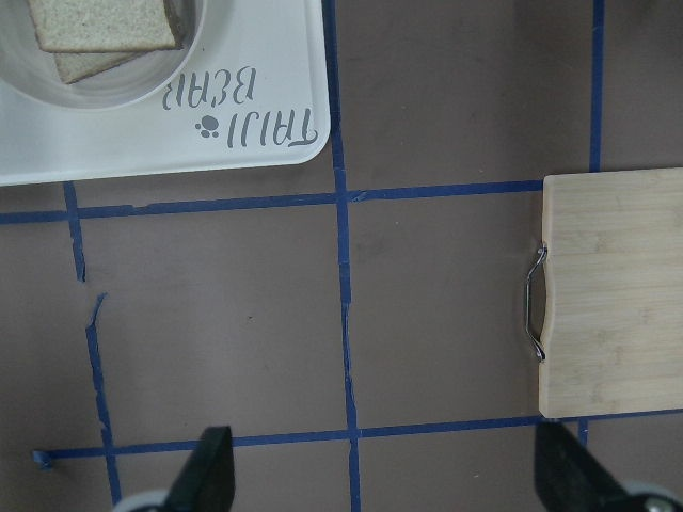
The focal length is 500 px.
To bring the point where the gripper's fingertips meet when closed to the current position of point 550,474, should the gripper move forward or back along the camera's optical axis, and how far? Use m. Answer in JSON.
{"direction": "back", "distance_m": 0.025}

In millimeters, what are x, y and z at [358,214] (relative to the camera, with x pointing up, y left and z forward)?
(38, -13, 462)

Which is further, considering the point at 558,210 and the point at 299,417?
the point at 299,417

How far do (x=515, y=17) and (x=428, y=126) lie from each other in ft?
0.392

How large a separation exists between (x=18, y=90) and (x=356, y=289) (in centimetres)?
34.7

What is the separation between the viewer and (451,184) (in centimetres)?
46.0

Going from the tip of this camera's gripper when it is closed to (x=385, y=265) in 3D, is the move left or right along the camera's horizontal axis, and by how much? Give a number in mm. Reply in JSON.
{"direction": "right", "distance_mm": 28}

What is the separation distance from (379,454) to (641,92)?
429mm

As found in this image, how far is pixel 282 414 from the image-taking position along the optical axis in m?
0.497

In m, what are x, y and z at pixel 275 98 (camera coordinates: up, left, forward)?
(0.139, 0.060, 0.438)

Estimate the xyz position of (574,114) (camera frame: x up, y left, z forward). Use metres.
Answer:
(0.129, -0.211, 0.452)

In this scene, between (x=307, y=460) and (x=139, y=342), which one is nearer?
(x=139, y=342)

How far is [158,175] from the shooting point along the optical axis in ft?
1.463

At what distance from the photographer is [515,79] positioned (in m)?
0.445

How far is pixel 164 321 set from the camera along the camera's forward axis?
1.542 feet

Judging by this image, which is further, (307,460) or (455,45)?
(307,460)

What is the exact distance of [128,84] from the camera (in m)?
0.432

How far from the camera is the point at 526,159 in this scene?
0.458m

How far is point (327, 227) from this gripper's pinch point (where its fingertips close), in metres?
0.316

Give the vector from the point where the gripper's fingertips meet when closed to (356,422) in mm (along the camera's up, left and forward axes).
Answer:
(-111, -2, 342)

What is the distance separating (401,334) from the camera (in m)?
0.486

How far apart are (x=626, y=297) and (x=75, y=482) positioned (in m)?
0.574

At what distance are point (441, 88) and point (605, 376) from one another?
0.319 metres

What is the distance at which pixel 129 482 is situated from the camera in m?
0.504

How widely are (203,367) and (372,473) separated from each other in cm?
20.6
